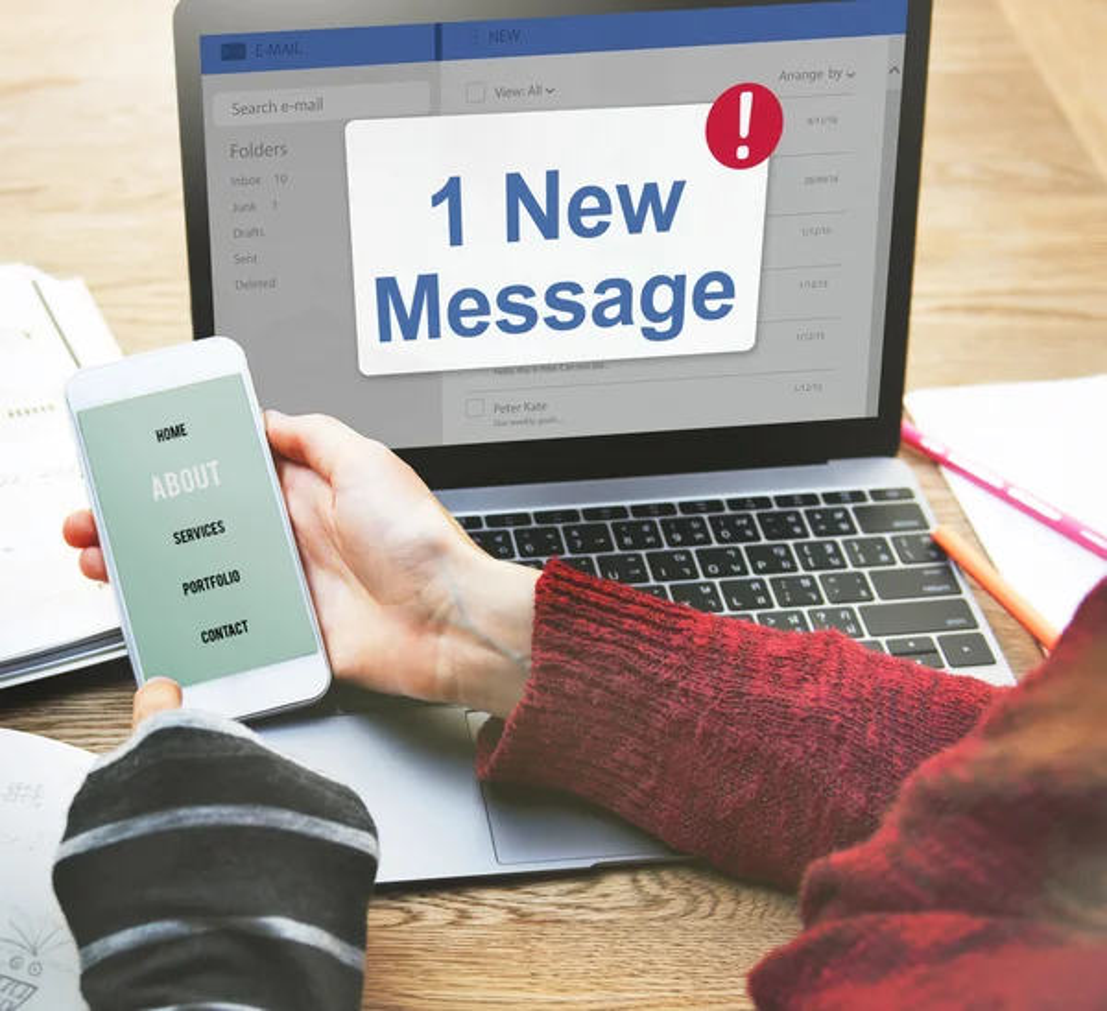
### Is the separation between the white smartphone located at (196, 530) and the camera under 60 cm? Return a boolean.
False

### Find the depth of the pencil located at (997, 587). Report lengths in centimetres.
84.1 cm.

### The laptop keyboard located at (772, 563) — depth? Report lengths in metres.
0.839 m.

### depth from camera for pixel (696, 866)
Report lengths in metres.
0.753 m.

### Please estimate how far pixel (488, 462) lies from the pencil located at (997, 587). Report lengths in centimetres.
19.3 cm.

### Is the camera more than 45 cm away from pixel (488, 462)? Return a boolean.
True

